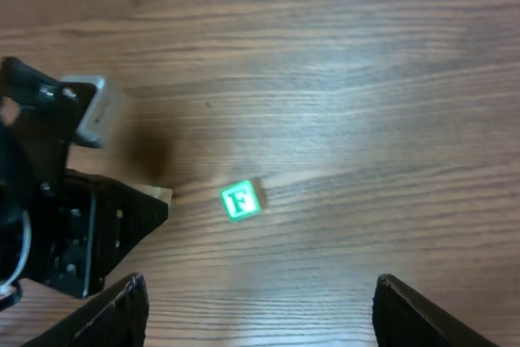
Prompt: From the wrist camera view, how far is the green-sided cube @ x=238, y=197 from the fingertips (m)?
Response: Around 0.206 m

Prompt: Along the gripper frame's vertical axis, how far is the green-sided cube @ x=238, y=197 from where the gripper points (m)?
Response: 0.078 m down

